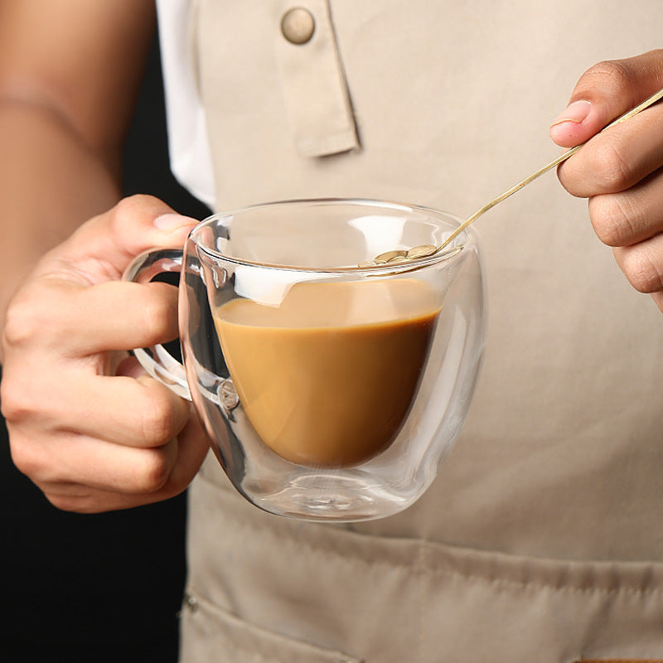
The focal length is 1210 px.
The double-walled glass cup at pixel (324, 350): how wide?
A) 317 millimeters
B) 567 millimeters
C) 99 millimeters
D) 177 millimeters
C
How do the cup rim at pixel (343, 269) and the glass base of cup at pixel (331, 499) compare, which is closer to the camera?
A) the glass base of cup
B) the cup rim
B
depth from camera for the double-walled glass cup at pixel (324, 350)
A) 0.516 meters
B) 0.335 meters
B
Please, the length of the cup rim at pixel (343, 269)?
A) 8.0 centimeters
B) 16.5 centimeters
A
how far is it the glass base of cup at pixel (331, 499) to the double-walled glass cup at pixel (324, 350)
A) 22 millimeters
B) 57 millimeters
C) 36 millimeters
B
